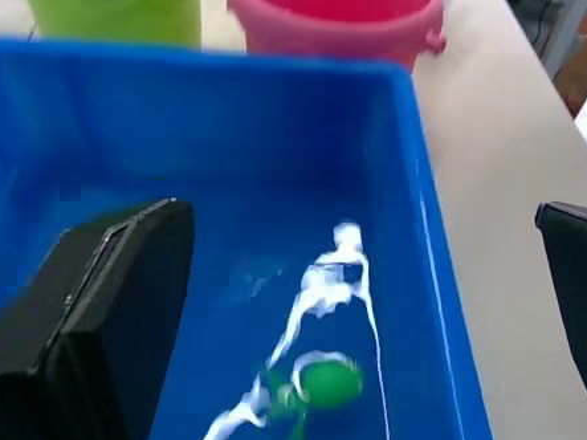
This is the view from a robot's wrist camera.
Report the depth value at the surface at [414, 97]. Answer in cm. Just the number.
Answer:
23.0
Distance of the surface at [147, 32] from the lens? Answer in cm. Just the number.
Answer:
28.5
Work out how far the surface at [391, 369] is from the surface at [147, 32]. Answer in cm. Just the number.
Answer:
21.6
i need the depth for the surface at [96, 102]
Answer in cm. Just the number.
Answer:
25.0
